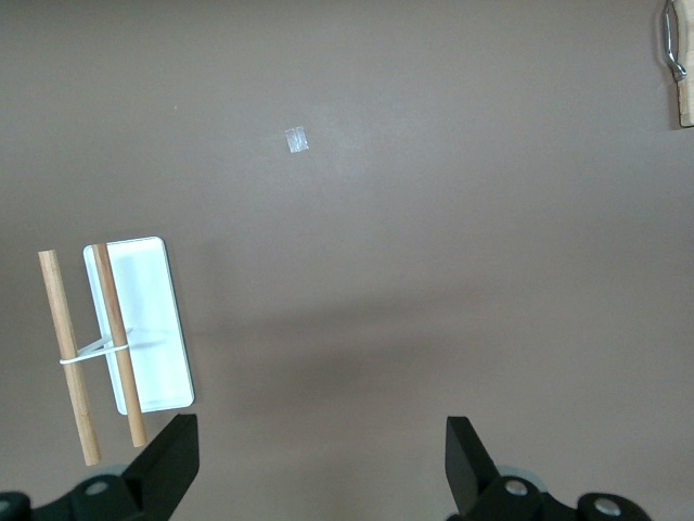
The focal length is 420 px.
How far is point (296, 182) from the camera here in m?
0.558

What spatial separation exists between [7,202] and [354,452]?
58.3 centimetres

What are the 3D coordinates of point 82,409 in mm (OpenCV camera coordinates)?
(-288, 156, 448)

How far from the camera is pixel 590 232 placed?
573 mm

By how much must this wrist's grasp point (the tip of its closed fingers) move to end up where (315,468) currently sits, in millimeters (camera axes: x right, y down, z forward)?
(-41, 232, 442)

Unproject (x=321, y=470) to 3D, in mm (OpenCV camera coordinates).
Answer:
(-42, 298, 607)

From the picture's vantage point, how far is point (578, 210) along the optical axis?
0.569 meters

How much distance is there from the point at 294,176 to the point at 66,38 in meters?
0.335

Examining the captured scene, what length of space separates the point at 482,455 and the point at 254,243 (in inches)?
19.03

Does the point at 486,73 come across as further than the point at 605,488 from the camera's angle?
No

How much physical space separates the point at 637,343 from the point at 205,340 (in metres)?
0.609

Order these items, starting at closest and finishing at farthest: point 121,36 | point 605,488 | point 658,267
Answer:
point 121,36 → point 658,267 → point 605,488

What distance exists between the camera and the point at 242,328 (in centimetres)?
58.0

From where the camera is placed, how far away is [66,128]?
54.4cm

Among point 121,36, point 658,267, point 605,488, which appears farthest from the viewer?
point 605,488

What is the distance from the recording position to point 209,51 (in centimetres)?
53.6

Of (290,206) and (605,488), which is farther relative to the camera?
(605,488)

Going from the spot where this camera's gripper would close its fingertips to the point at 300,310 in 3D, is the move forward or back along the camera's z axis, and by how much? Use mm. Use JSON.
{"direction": "forward", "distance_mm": 414}

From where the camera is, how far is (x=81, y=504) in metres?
0.097

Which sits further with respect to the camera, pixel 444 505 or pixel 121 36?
pixel 444 505

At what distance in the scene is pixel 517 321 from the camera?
586 mm

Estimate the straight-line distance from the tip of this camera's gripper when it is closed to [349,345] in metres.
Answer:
0.424

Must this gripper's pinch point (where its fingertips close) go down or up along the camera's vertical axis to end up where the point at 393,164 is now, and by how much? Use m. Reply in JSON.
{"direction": "up", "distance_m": 0.196}

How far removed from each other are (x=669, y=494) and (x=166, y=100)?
0.906m

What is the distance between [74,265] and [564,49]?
71.3 centimetres

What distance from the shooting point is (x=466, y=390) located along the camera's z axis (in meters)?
0.596

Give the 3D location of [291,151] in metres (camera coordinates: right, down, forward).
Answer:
(-0.078, -0.150, 0.553)
